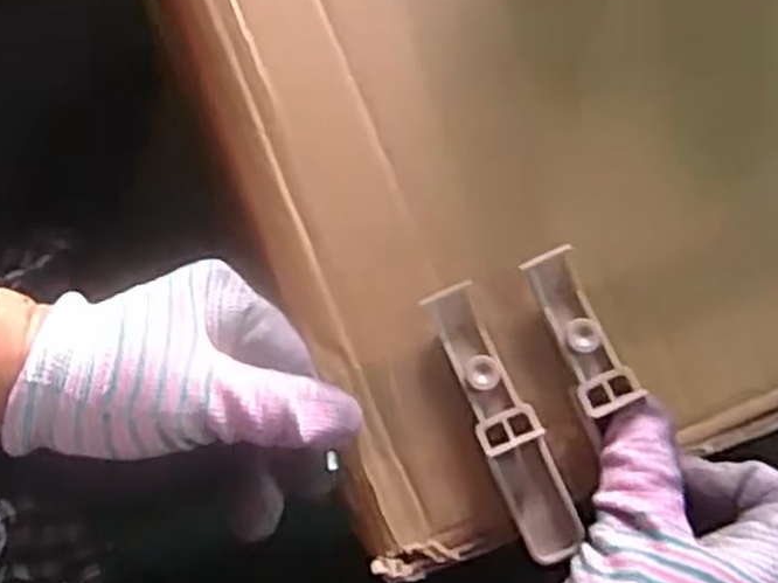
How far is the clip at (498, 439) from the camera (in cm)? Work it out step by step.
Opposite edges: (449, 287), (563, 562)
Real span ≈ 10.5 cm
Span in pixels = √((563 − 449)² + (562 − 287)²) = 298 px
Focal length ≈ 910 px
Depth = focal length × real span / span in pixels = 910 × 10.5 / 298 = 32.1 cm
